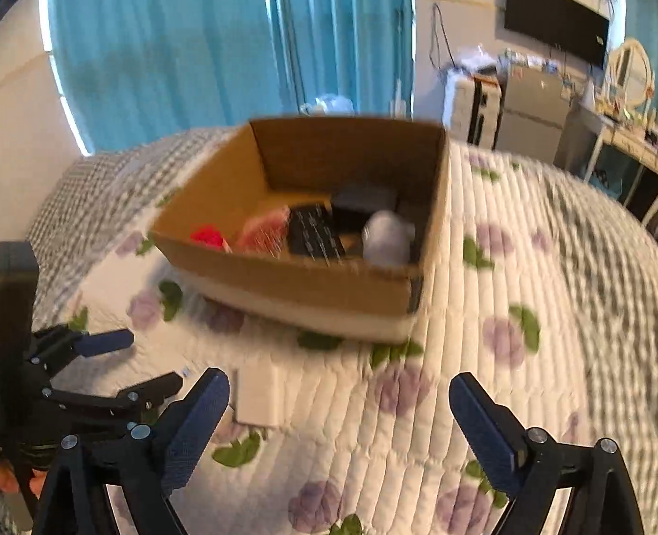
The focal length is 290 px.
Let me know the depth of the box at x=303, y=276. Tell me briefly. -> 16.6cm or so.
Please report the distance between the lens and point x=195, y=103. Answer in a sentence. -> Its depth is about 114.0cm.
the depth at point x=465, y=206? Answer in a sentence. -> That's 31.0cm.
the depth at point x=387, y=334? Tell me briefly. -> Somewhere near 20.6cm.
